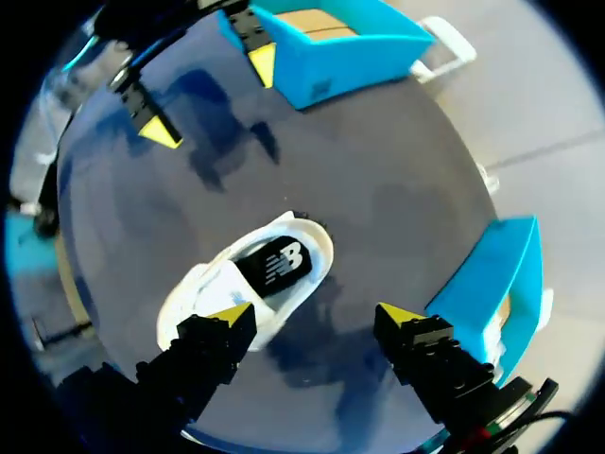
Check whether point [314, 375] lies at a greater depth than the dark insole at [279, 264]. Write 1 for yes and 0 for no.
1
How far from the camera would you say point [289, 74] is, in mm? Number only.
216
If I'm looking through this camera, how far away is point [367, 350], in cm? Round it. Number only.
29
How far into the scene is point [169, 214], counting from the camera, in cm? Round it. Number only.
24
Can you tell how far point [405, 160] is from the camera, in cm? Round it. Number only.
31
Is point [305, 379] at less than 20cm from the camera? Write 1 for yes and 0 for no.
0
